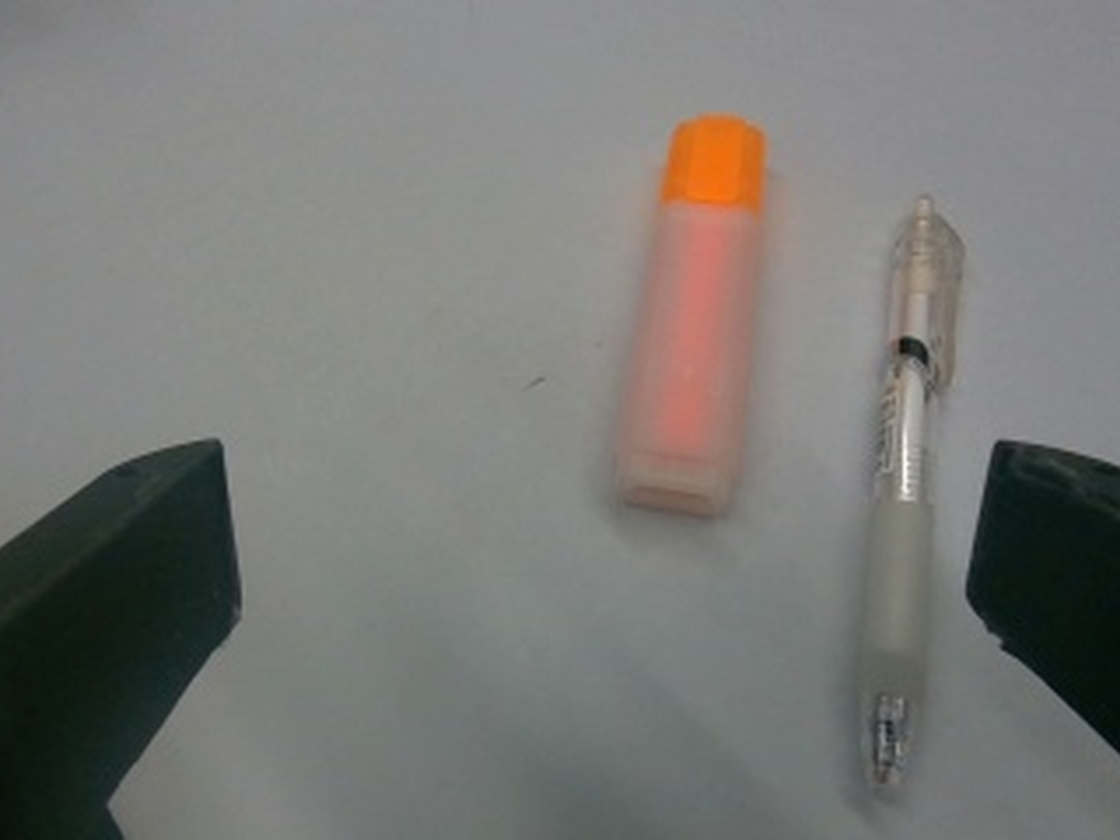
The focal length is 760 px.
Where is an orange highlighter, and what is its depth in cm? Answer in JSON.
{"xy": [694, 316], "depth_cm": 17.0}
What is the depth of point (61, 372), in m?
0.193
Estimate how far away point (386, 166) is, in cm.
23.0
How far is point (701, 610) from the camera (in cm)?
14.9
